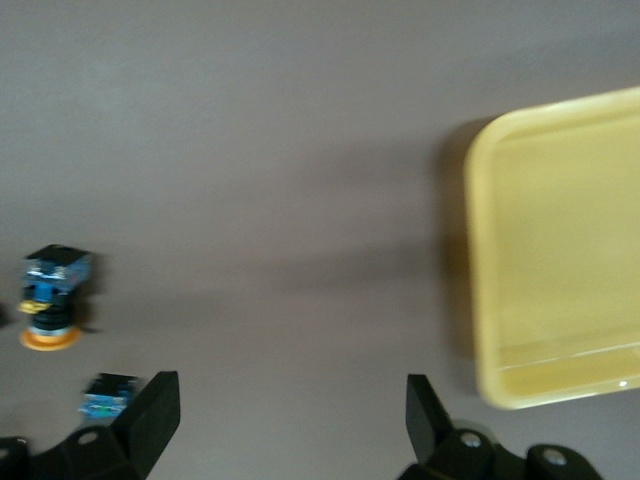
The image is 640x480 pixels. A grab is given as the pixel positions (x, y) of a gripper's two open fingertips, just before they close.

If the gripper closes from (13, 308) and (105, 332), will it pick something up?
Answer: Yes

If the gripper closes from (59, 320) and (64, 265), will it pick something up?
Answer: No

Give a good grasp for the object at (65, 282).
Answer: [[24, 269], [100, 283]]

